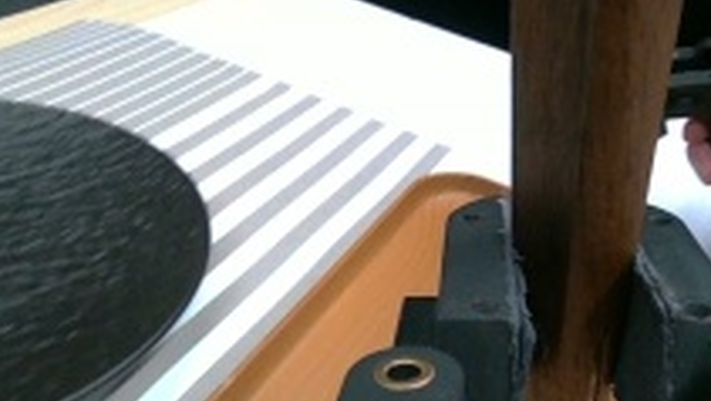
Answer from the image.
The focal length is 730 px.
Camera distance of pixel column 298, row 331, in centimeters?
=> Depth: 30.4 cm.
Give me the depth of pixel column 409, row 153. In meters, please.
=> 0.441 m, roughly.
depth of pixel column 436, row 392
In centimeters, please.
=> Depth: 6.7 cm.
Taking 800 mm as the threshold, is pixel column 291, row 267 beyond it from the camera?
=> No
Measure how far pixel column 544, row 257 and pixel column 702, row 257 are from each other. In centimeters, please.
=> Approximately 2.0 cm.
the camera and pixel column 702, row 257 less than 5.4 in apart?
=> Yes
